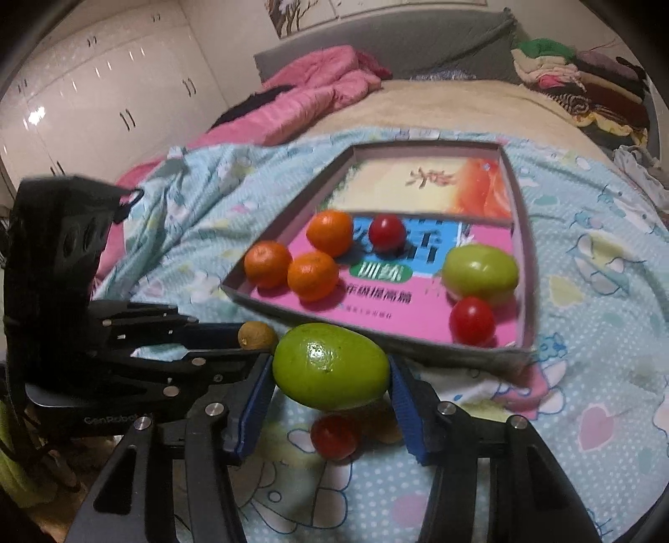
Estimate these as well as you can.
From the camera's view, is it untrue that the green fruit at column 326, row 366 is not to the left of the tomato at column 472, row 319?
yes

Sweeping sideways from the photo's centre, which direction gets you to the tomato at column 472, row 319 before you hit the edge, right or left?
right

